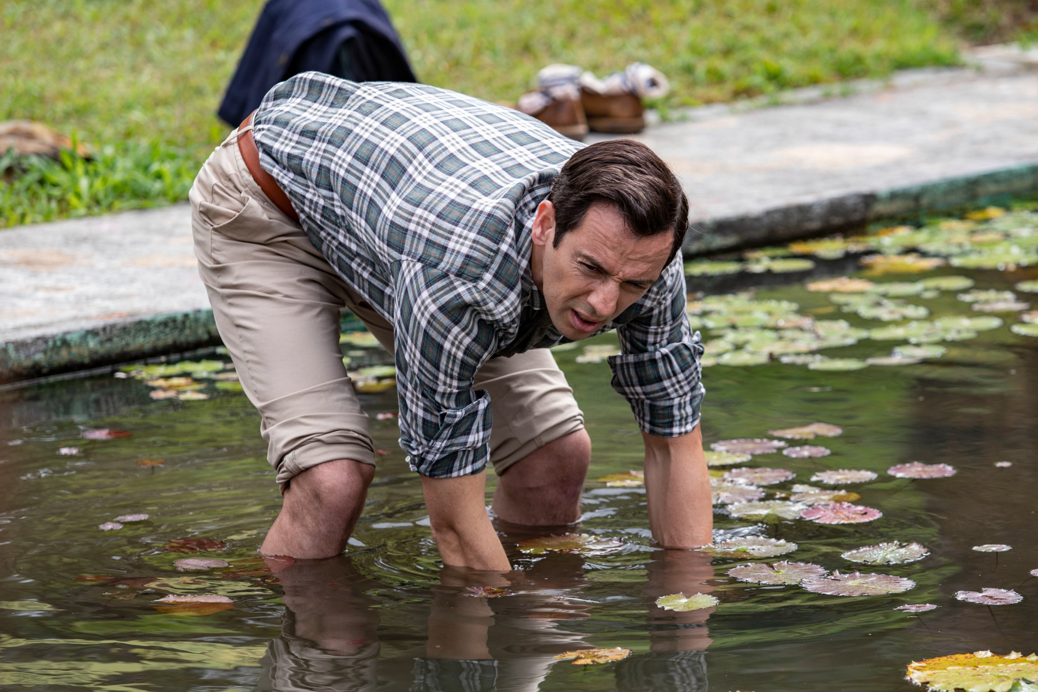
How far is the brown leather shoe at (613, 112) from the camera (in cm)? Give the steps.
Opposite edges: (583, 109), (643, 112)
Actual span parallel to the image plane ≈ 33.9 cm
Span in pixels = sqrt((643 - 583)^2 + (112 - 109)^2) = 60 px
Focal length ≈ 2500 px
Distance from the camera = focal length * actual span / span in pixels = 2500 * 33.9 / 60 = 1412.5 cm
